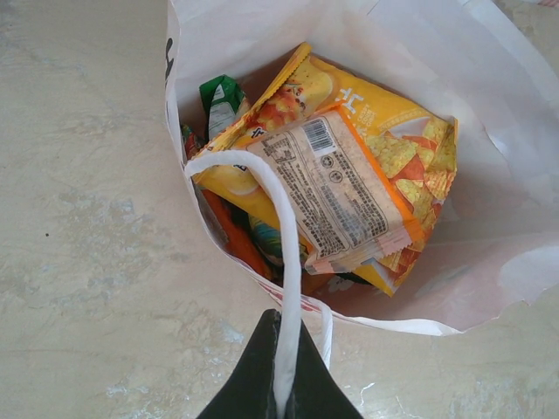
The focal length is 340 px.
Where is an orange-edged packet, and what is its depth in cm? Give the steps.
Position in the image: (336, 187)
Opposite edges: (301, 123), (368, 258)
Apparent span = √((368 - 301)² + (258 - 123)²) = 151 px
Physical span ≈ 9.0 cm
Distance = focal length × physical span / apparent span = 340 × 9.0 / 151 = 20.3 cm
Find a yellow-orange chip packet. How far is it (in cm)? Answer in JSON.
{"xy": [410, 148], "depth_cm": 22.0}
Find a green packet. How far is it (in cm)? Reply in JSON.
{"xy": [223, 97], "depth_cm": 24.2}
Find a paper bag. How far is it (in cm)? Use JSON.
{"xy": [263, 36], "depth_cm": 20.8}
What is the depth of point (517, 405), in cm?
44.2
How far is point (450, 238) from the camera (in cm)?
24.9
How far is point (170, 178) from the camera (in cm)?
37.8
